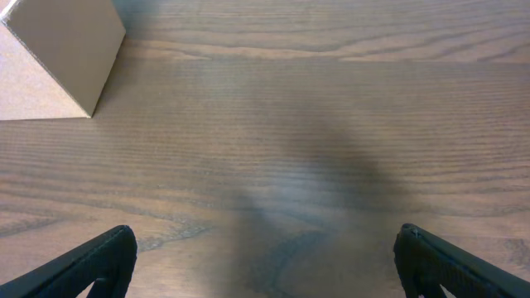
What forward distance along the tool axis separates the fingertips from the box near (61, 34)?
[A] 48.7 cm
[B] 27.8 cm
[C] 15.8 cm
[C]
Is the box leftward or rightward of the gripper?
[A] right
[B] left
[B]
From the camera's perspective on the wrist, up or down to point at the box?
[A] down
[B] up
[B]
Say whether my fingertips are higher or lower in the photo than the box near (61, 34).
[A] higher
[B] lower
[B]
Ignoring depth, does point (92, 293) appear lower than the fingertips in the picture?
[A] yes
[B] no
[A]
